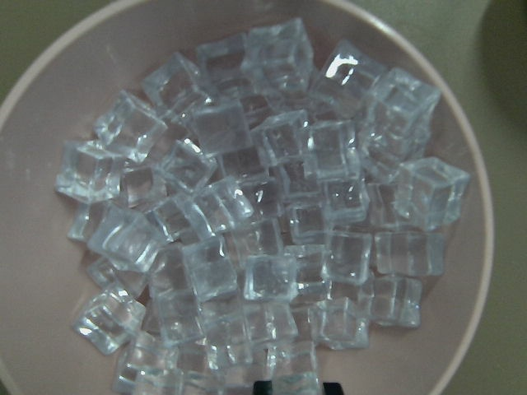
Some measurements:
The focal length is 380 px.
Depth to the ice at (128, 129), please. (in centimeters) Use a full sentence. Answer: The distance between the lens and the ice at (128, 129) is 17.6 cm.
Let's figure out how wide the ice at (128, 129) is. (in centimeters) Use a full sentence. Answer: For the ice at (128, 129), the width is 2.4 cm.
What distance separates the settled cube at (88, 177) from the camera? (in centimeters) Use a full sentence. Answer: From where the picture was taken, the settled cube at (88, 177) is about 17.5 cm away.
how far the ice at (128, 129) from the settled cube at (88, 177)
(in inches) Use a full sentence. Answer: The distance from the ice at (128, 129) to the settled cube at (88, 177) is 1.1 in.
